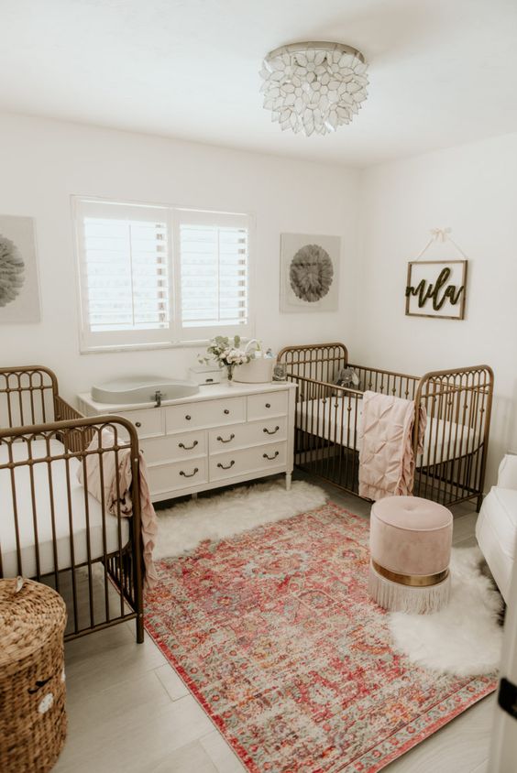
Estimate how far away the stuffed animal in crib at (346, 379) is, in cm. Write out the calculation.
Endpoints: (334, 381), (360, 381)
Real span ≈ 20.8 cm
Apparent span = 360 - 334 = 26 px
Focal length ≈ 530 px
Distance = focal length · real span / apparent span = 530 · 20.8 / 26 = 424.0 cm
